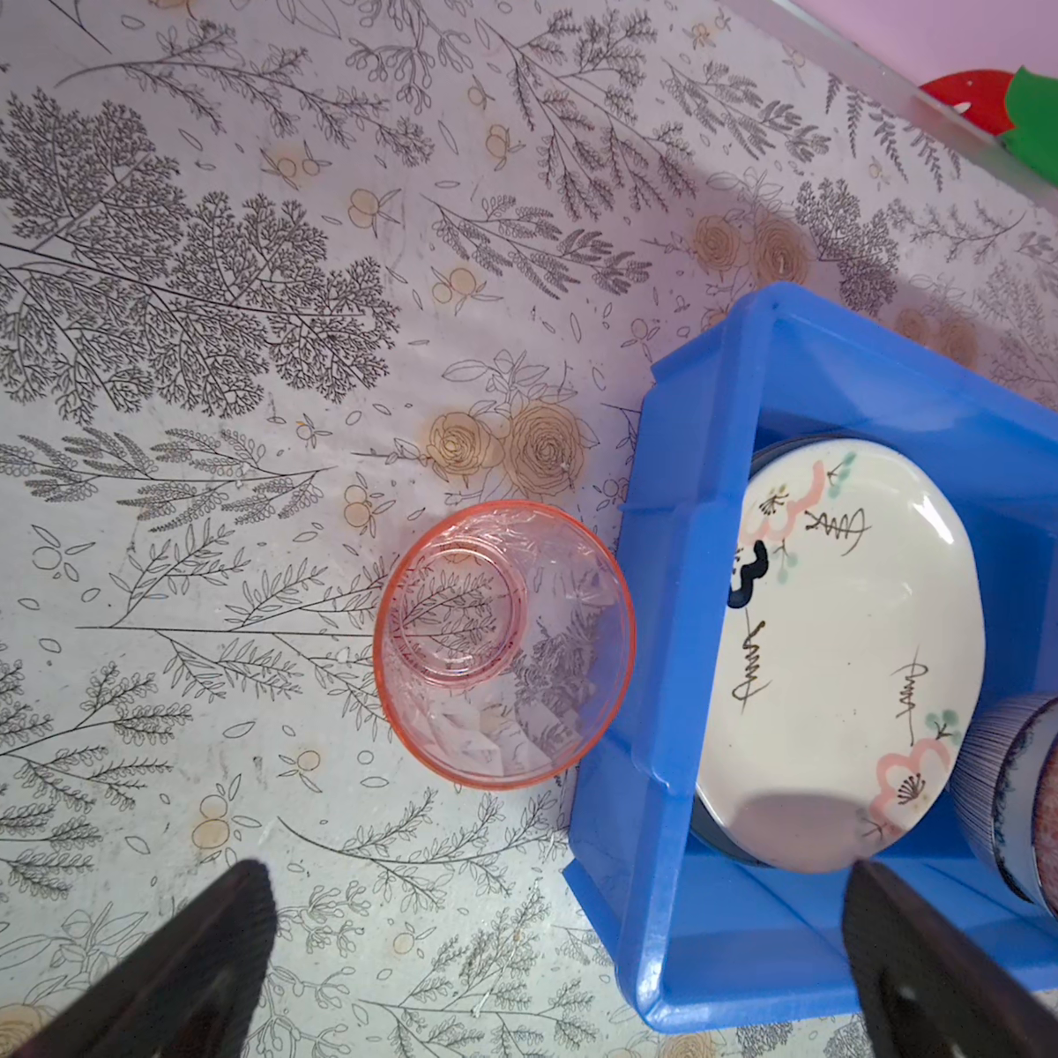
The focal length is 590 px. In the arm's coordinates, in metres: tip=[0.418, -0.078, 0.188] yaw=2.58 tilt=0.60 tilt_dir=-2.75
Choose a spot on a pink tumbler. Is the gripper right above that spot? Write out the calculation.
Pink tumbler: at (506, 642)
Going straight down, the gripper lands at: (407, 683)
Gap right in the image ≈ 0.043 m
Gap up in the image ≈ 0.015 m
Image right, in the arm's axes = (cos(yaw), sin(yaw)) = (cos(2.58), sin(2.58)) = (-0.846, 0.533)
Image up, in the arm's axes = (-sin(yaw), cos(yaw)) = (-0.533, -0.846)
Move = gap right × image right + gap up × image up = 0.043 × (-0.846, 0.533) + 0.015 × (-0.533, -0.846) = (-0.044, 0.010) m
Goal = tip + move = (0.418, -0.078) + (-0.044, 0.010) = (0.374, -0.068) m
Distance to move = √((-0.044)² + 0.010²) = 0.045 m
Lined up (within 0.02 m)? 0.045 ≥ 0.02, so no
